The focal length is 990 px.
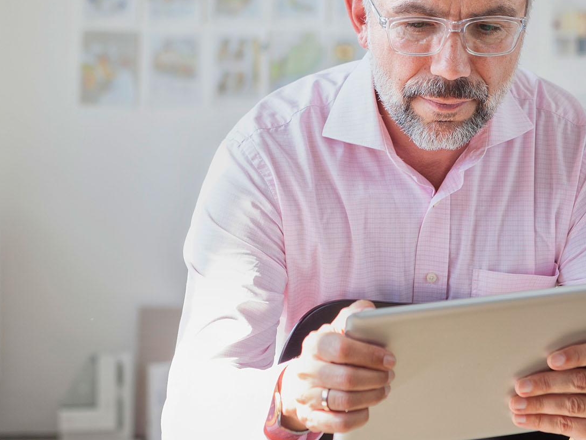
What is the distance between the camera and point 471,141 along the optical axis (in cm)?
140

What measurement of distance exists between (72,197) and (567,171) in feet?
9.62

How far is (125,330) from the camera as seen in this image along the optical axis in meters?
4.05

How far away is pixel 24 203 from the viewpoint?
4050 millimetres

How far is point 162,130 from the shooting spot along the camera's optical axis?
158 inches

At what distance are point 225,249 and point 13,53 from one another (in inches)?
117

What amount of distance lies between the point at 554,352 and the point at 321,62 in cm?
309

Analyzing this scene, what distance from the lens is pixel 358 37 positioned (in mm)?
1473

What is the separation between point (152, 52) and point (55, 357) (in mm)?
1286

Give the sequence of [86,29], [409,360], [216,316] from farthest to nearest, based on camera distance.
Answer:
[86,29] > [216,316] > [409,360]

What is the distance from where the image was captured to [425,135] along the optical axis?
53.3 inches

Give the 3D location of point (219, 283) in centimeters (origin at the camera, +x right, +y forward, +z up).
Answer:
(-10, 131, -8)

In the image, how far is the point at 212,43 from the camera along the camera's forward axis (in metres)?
4.00

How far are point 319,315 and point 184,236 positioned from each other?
2.77 metres

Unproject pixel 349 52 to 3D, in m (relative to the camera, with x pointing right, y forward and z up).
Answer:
(0.23, 3.97, 0.68)

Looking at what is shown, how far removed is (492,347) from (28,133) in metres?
3.37

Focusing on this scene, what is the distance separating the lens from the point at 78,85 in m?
4.03

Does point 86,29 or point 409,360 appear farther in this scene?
point 86,29

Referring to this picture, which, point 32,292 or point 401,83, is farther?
point 32,292

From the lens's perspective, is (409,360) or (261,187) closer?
(409,360)

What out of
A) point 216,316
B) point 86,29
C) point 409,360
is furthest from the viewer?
point 86,29

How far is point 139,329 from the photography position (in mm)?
4005

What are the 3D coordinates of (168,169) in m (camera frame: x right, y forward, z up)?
(-0.50, 4.01, 0.21)
